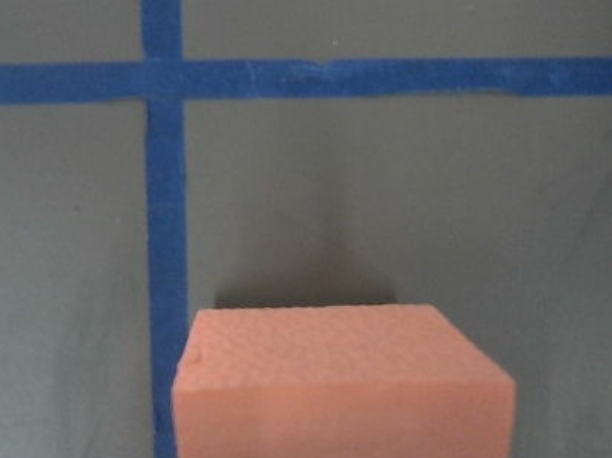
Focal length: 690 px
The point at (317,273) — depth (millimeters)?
About 183 millimeters.
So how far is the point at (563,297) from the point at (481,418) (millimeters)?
About 80 millimeters.
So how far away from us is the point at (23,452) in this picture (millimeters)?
About 179 millimeters.
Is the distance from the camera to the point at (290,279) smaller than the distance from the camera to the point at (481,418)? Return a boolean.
False
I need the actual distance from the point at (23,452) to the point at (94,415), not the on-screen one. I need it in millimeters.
About 21 millimeters.
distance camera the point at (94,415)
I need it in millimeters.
About 180 millimeters.
